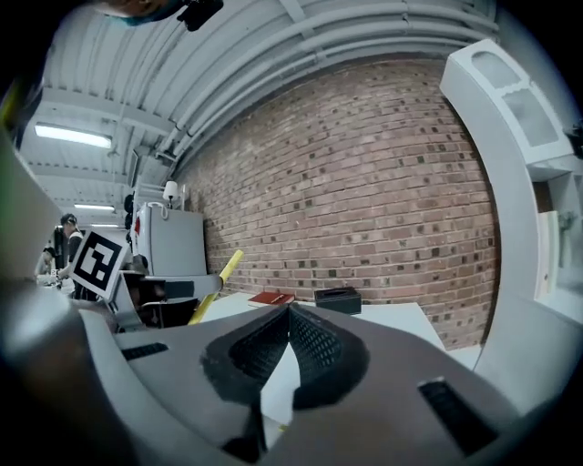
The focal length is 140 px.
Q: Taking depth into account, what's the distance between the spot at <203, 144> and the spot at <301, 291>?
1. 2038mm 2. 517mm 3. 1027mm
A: 1.
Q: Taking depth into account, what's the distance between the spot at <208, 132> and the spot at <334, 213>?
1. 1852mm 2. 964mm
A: 1.
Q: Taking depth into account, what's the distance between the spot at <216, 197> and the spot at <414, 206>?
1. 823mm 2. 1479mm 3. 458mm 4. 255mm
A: 2.
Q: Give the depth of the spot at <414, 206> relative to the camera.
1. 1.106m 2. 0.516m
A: 2.
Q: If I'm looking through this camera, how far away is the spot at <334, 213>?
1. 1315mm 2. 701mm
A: 2.
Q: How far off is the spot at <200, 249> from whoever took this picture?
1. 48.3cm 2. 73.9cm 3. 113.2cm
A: 3.
